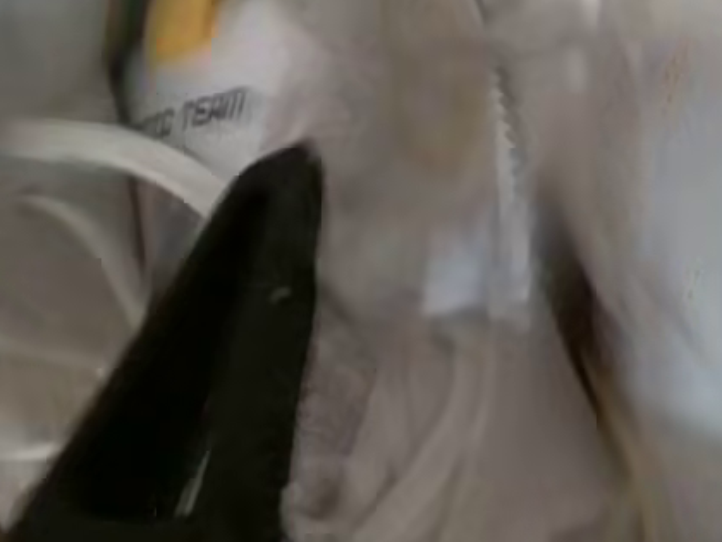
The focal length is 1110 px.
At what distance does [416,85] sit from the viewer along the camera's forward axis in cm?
14.9

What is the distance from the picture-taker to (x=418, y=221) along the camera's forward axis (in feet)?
0.50

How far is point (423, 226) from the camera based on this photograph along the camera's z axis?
0.15 metres

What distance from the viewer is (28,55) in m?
0.19

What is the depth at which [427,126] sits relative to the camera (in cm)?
15.0

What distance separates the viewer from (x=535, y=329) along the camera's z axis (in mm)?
155
